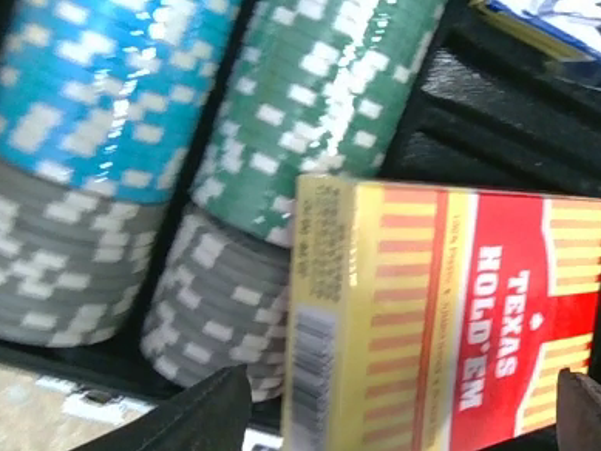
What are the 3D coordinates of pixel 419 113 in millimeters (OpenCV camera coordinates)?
(30, -28, 167)

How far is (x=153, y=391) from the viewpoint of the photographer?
0.165 m

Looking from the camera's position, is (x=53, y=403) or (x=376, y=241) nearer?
(x=376, y=241)

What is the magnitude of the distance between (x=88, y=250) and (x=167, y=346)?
2.7 centimetres

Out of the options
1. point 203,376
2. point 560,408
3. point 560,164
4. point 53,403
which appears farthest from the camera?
point 53,403

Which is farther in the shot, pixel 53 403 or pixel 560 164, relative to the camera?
pixel 53 403

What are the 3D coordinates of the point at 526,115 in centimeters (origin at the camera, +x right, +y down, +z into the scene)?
(6.4, -3.2, 18.2)

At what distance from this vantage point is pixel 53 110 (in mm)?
143

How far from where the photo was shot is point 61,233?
0.148 metres

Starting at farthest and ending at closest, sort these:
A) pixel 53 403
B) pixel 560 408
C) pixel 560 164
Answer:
pixel 53 403
pixel 560 164
pixel 560 408

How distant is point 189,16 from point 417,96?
5.7 cm

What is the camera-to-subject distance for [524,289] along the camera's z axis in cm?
15.9

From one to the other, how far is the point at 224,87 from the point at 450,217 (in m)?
0.061

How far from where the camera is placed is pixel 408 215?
13.8 centimetres

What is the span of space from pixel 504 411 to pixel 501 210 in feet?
0.174

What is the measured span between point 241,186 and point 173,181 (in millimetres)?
21

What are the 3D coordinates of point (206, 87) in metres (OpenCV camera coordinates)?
(-0.020, -0.030, 0.156)

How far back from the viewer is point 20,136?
145 millimetres

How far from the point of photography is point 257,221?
0.150 metres

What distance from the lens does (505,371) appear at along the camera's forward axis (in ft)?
0.526

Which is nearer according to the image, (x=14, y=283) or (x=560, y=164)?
(x=14, y=283)

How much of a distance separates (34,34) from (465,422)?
124 mm

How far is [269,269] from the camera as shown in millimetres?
152
